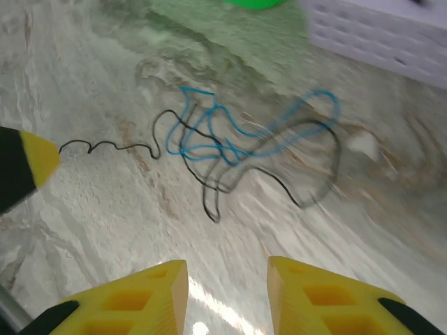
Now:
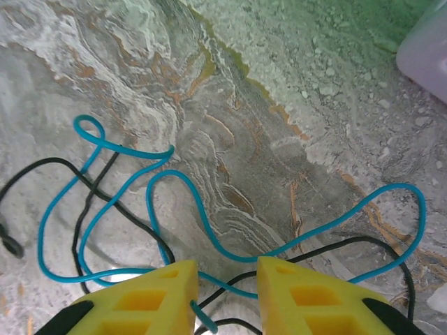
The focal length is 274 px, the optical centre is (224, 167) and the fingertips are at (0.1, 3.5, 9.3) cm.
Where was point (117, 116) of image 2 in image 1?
[193, 94]
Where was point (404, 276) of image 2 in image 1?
[331, 134]
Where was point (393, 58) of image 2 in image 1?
[310, 41]
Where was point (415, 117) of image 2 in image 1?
[326, 63]
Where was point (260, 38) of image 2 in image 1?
[249, 48]
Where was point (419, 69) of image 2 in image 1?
[324, 44]
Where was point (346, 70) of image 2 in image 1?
[290, 52]
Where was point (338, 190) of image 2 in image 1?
[293, 104]
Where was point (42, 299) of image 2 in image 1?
[168, 177]
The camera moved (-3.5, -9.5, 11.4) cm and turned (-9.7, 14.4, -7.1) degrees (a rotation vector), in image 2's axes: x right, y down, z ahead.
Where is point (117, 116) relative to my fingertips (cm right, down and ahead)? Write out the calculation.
Same point in image 1: (193, 94)
Lens distortion: small
Corrected for the turn = (193, 94) rotated by (9.7, -14.4, 7.1) degrees = (129, 27)
Parallax in y = 27 - 116 = -89 px
Pixels from centre = 27 - 167 = -140 px
Depth = (focal length * move down - pixels from centre * move ahead) / parallax = (274 * (-9.5) - (-140) * 11.4) / (-89) = (-2603 - (-1596)) / (-89) = -1007 / (-89) = 11.3 cm
Right of the camera = (x - centre x) * depth / focal length = (117 - 224) * 11.3 / 274 = -4.4 cm
Down from the camera = (y - centre y) * depth / focal length = (116 - 167) * 11.3 / 274 = -2.1 cm
From the fingertips = (right, down, depth) - fingertips = (-4.4, -2.1, 11.3) - (0.1, 3.5, 9.3) = (-4.5, -5.6, 2.0) cm
Between the fingers? no
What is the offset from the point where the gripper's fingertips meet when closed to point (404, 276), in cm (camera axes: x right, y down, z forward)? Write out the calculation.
Same point in image 1: (331, 134)
Lens distortion: small
Corrected for the turn = (331, 134) rotated by (9.7, -14.4, 7.1) degrees = (265, 98)
Parallax in y = 98 - 276 = -178 px
Pixels from centre = 98 - 167 = -69 px
Depth = (focal length * move down - pixels from centre * move ahead) / parallax = (274 * (-9.5) - (-69) * 11.4) / (-178) = (-2603 - (-786.6)) / (-178) = -1816.4 / (-178) = 10.2 cm
Right of the camera = (x - centre x) * depth / focal length = (404 - 224) * 10.2 / 274 = 6.7 cm
Down from the camera = (y - centre y) * depth / focal length = (276 - 167) * 10.2 / 274 = 4.1 cm
From the fingertips = (right, down, depth) - fingertips = (6.7, 4.1, 10.2) - (0.1, 3.5, 9.3) = (6.6, 0.6, 0.9) cm
Between the fingers? no
